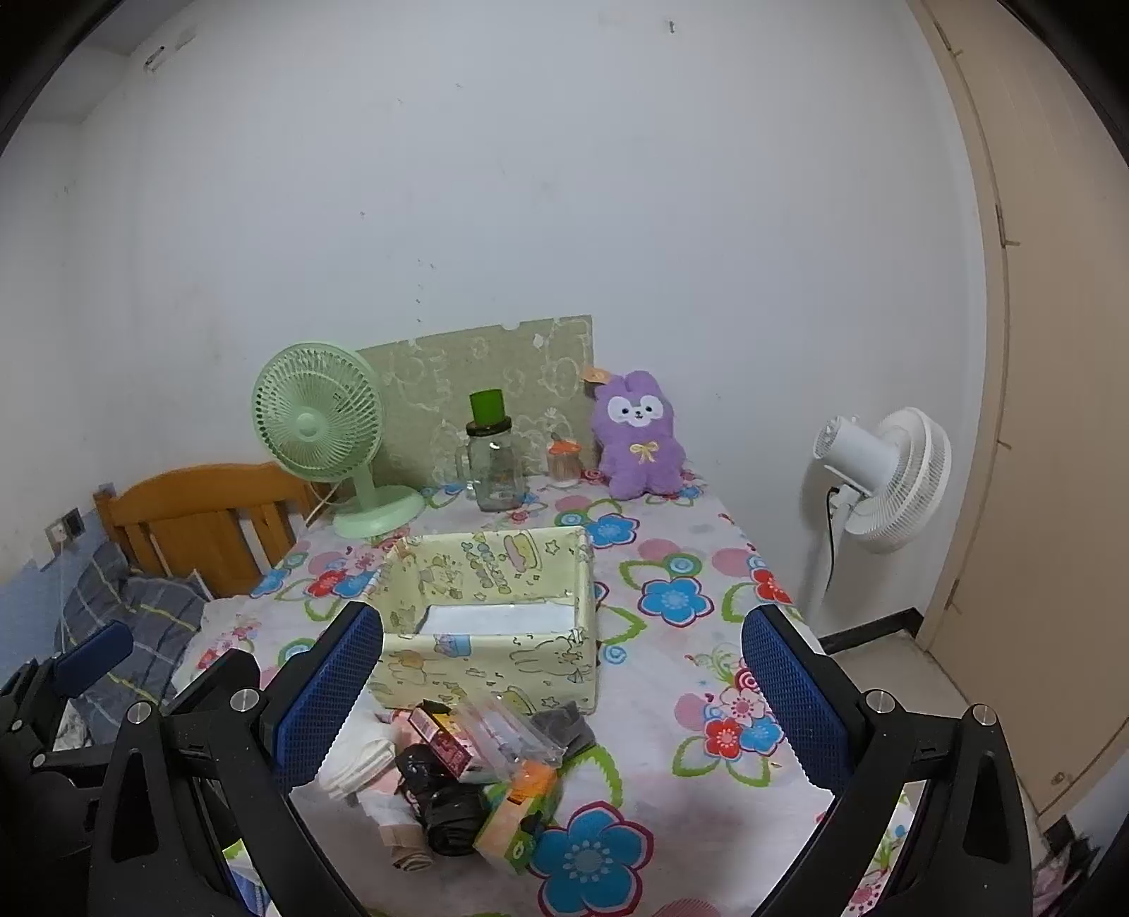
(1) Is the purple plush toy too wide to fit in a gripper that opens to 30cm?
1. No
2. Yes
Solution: 1.
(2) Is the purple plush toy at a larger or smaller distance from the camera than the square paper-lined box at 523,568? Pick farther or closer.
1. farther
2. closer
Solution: 1.
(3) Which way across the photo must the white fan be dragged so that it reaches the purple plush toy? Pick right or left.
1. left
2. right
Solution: 1.
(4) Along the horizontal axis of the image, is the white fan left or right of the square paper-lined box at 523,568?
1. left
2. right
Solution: 2.
